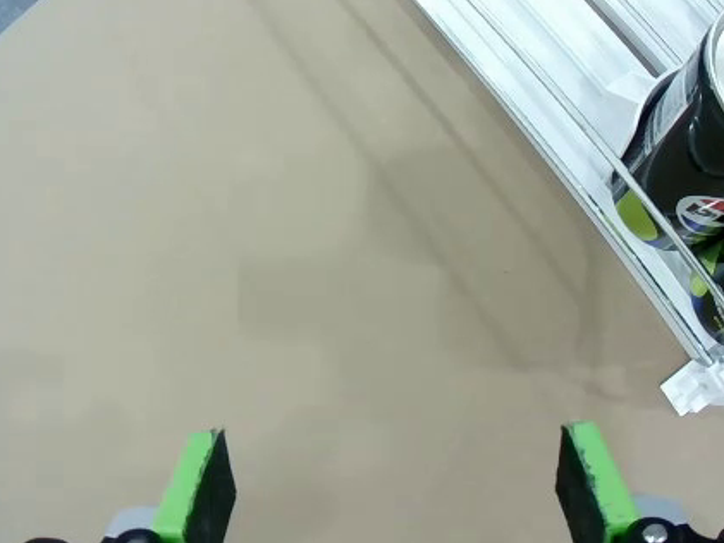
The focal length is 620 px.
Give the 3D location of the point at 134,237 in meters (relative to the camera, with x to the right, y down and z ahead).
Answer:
(-0.111, -0.016, 0.290)

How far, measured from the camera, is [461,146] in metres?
0.268

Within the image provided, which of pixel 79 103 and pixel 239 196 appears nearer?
pixel 239 196

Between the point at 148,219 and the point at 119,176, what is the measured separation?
0.100ft

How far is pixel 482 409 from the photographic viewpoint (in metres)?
0.251

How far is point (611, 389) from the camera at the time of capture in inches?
9.57

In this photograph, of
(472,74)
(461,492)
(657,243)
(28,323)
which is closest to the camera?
(657,243)

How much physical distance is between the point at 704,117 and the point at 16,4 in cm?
180.9

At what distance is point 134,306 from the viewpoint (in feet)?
0.934

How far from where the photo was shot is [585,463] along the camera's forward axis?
115 mm

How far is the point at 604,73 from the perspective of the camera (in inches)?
10.00

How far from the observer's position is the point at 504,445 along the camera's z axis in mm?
248

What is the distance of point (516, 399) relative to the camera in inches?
9.83

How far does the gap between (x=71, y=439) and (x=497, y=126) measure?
0.840 feet

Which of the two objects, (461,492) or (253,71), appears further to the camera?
(253,71)

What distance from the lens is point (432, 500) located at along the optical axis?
9.82 inches

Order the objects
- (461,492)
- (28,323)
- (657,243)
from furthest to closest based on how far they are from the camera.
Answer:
(28,323) → (461,492) → (657,243)

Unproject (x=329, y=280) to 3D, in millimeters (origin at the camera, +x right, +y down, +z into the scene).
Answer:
(-14, 4, 270)

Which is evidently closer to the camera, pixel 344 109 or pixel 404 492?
pixel 404 492

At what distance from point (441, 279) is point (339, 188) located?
0.061 metres

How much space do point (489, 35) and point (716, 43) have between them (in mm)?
144

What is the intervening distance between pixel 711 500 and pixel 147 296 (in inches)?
10.82

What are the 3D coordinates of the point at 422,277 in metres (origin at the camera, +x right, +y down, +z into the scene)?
(0.026, 0.003, 0.263)
